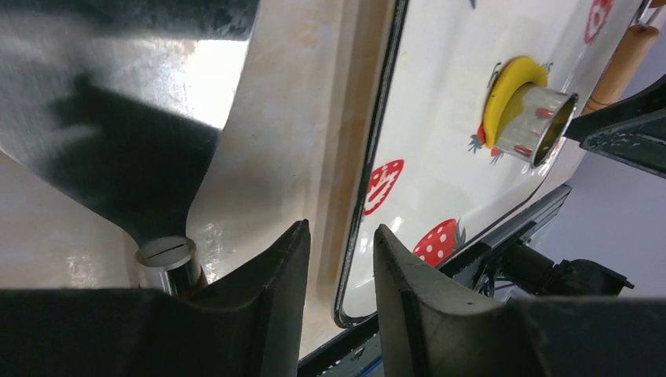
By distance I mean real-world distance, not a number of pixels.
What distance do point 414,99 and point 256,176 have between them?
0.303ft

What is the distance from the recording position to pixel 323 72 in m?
0.128

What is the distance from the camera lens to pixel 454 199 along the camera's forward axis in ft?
0.927

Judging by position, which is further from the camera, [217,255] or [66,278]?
[217,255]

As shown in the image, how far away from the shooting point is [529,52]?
0.797 ft

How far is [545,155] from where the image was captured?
0.268 m

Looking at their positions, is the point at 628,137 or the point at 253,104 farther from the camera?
the point at 628,137

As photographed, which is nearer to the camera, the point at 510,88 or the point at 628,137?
the point at 510,88

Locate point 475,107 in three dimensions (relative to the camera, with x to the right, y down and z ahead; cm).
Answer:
(9.2, -5.4, 22.7)

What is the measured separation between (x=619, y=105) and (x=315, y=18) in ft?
1.109

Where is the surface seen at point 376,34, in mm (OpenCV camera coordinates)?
(15, -62, 136)

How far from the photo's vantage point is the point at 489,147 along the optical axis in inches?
10.74

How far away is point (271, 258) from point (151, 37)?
0.217 feet

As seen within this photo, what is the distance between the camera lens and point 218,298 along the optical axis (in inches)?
2.72

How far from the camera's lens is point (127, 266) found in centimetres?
11.3

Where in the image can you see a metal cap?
(167, 260)

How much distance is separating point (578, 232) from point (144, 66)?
0.890 m

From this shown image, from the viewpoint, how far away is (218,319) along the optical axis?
0.144 feet
